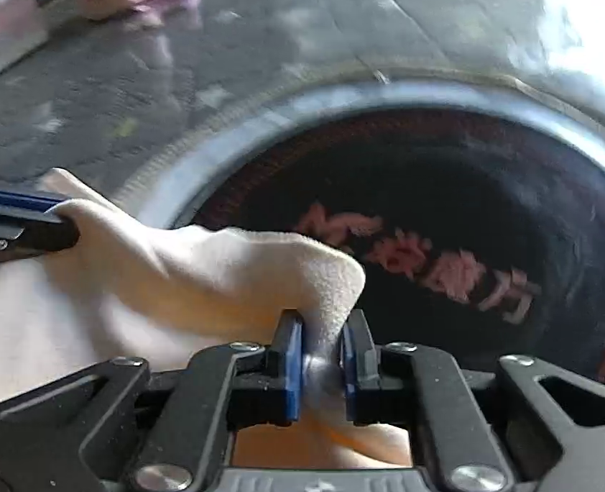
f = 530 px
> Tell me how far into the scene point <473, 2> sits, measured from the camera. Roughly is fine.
In camera coordinates, point <473, 2> has a depth of 15 inches.
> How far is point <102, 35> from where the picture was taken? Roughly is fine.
Point <102, 35> sits 18 inches from the camera.
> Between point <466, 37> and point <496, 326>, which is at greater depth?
Between point <466, 37> and point <496, 326>, the one lying at greater depth is point <466, 37>.
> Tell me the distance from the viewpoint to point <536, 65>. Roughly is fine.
Point <536, 65> has a depth from the camera of 12 inches.
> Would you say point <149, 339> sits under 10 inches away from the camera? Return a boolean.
true
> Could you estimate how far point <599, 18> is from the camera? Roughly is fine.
The image puts point <599, 18> at a depth of 14 inches.
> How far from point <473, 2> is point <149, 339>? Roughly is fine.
Measured in 3D, the distance from point <149, 339> to point <473, 2> is 14 inches.
